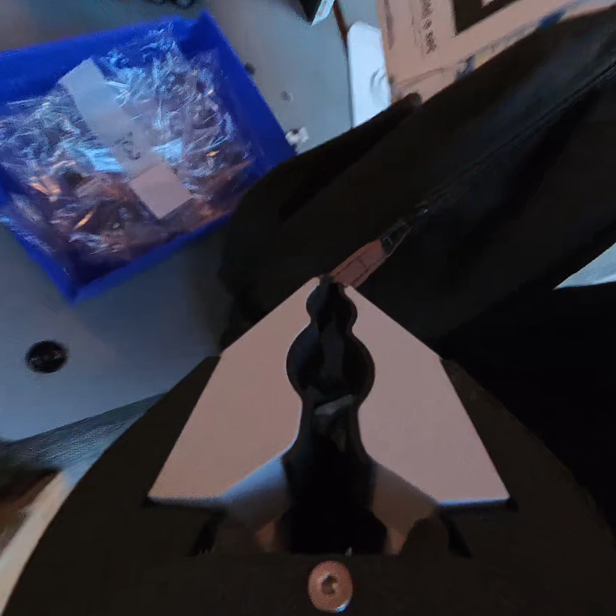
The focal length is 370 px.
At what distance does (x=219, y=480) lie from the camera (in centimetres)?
6.7

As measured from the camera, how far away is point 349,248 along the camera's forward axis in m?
0.253

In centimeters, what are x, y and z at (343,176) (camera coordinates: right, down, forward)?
(2.7, -9.2, 26.6)

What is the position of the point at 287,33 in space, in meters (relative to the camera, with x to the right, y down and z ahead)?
(-0.028, -0.432, 0.619)

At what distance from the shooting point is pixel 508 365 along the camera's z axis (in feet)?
0.973

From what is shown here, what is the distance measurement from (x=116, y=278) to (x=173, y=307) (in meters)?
0.086

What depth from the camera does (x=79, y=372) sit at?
0.429 metres

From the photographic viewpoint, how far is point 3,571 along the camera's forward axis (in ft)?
1.828

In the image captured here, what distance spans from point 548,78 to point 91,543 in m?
0.235

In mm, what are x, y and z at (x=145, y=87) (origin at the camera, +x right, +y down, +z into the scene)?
(-178, -244, 446)

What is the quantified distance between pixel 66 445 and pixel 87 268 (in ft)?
2.681

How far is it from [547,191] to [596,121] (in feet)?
0.119

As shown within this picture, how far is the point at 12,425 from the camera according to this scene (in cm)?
39.9

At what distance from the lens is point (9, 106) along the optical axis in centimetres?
40.1

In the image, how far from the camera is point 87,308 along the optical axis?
44.4cm

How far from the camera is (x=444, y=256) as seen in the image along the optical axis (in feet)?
0.745

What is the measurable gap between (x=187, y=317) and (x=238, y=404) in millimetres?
422
